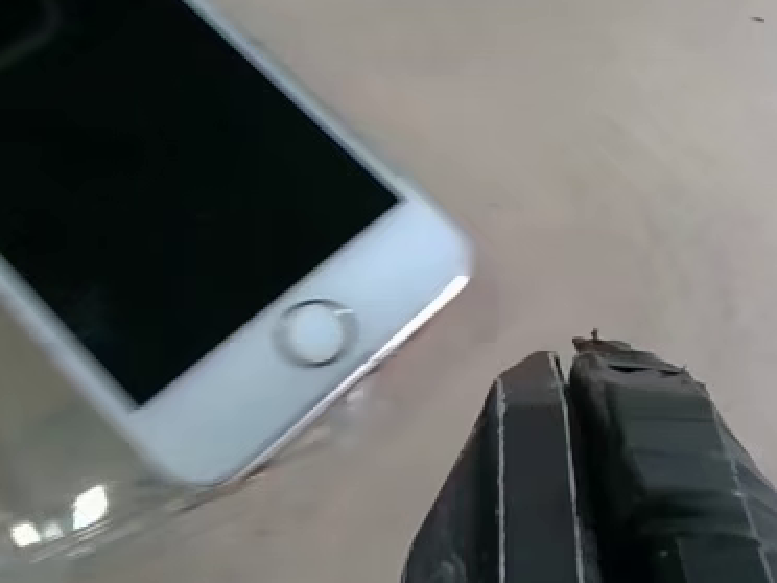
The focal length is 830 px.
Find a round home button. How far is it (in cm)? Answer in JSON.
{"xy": [318, 329], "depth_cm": 12.1}
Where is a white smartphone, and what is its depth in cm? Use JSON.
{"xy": [243, 289], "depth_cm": 12.2}
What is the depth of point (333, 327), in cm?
12.2
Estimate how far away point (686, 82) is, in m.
0.171
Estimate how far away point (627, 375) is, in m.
0.082
